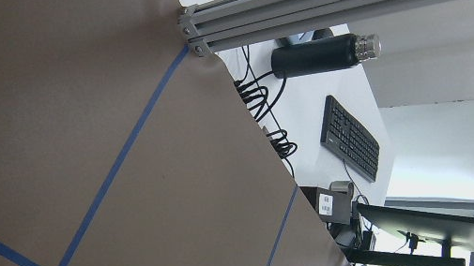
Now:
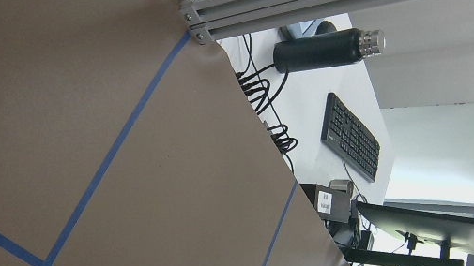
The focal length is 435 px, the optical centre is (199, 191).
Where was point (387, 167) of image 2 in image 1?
[387, 166]
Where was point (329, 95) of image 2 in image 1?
[328, 97]
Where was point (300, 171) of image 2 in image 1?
[301, 175]
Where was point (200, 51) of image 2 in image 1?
[199, 64]
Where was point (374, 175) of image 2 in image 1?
[375, 175]
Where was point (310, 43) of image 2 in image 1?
[307, 49]
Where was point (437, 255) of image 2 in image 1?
[439, 254]
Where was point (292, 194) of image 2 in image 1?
[293, 198]
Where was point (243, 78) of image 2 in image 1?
[242, 85]
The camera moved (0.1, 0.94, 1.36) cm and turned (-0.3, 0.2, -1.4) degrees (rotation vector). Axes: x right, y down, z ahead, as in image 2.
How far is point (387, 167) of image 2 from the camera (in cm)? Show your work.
In image 1: (387, 166)
Lens distortion: small
Corrected for the turn = (387, 166) rotated by (0.3, -0.2, 1.4) degrees = (386, 168)
Parallax in x = 386 - 387 = -1 px, too small to triangulate
Depth ~ 169.8 cm
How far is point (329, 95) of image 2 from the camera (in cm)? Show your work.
In image 1: (328, 97)
Lens distortion: small
Corrected for the turn = (328, 97) rotated by (0.3, -0.2, 1.4) degrees = (329, 98)
Parallax in y = 98 - 95 = 3 px, too small to triangulate
Depth ~ 121.8 cm
